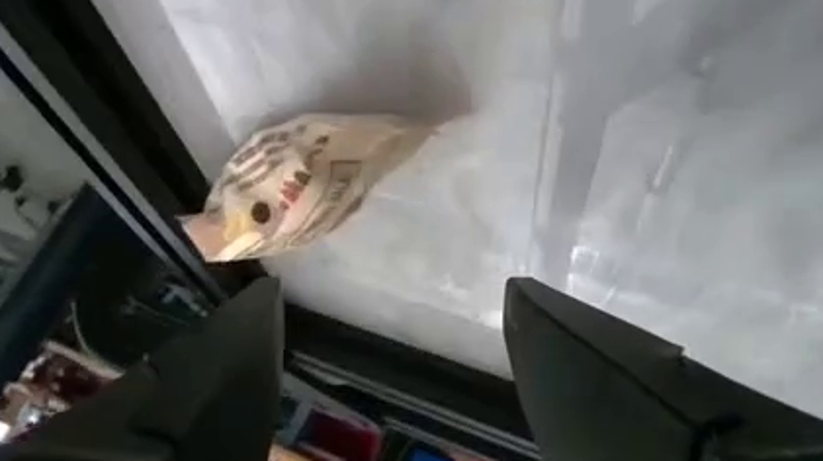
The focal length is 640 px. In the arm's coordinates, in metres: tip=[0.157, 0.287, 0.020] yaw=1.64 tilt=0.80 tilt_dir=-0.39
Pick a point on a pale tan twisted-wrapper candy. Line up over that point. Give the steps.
Pale tan twisted-wrapper candy: at (298, 186)
Spot straight below the gripper: (466, 173)
Gap right in the picture ≈ -0.024 m
Gap up in the picture ≈ 0.010 m (measured in the arm's xy plane; from this camera angle, the point appears below the landing spot)
Picture right, in the arm's axes = (cos(yaw), sin(yaw)) = (cos(1.64), sin(1.64)) = (-0.069, 0.998)
Picture up, in the arm's axes = (-sin(yaw), cos(yaw)) = (-0.998, -0.069)
Move = gap right × picture right + gap up × picture up = -0.024 × (-0.069, 0.998) + 0.010 × (-0.998, -0.069) = (-0.008, -0.025) m
New position = tip + move = (0.157, 0.287) + (-0.008, -0.025) = (0.149, 0.262) m
Length of the move = √((-0.008)² + (-0.025)²) = 0.026 m
Lined up before moving (within 0.02 m)? 0.026 ≥ 0.02, so no
